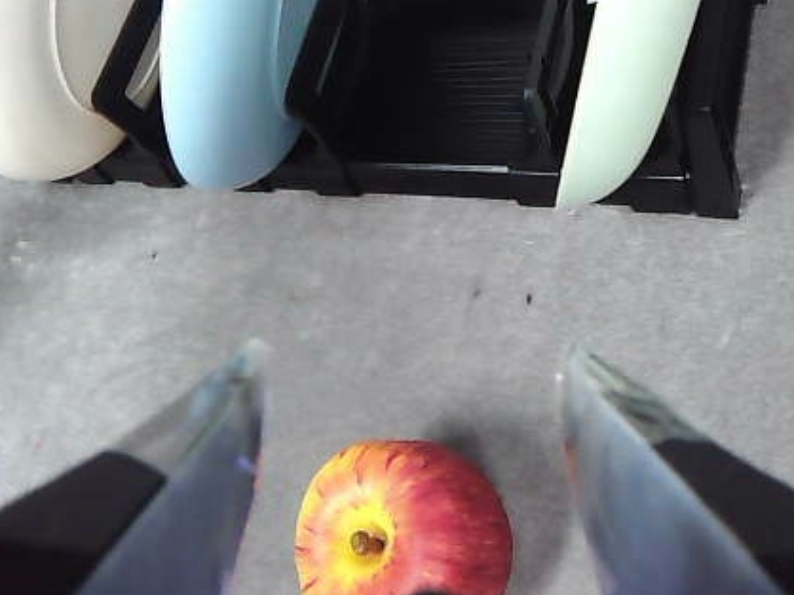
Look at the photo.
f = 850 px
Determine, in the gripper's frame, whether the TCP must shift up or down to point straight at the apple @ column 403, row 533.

down

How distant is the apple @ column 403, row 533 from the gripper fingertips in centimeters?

15.8 cm

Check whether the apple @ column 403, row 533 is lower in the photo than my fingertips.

yes

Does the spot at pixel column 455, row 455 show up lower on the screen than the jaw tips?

yes

